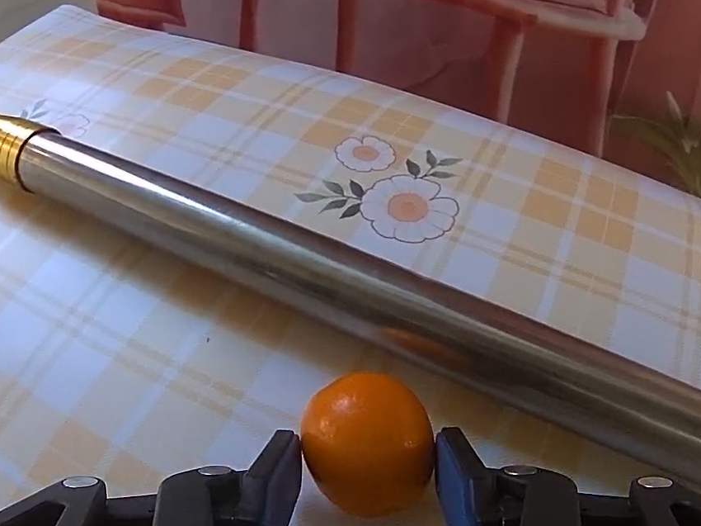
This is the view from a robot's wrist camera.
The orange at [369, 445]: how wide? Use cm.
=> 2.9 centimeters.
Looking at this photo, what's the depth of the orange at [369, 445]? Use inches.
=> 5.2 inches.
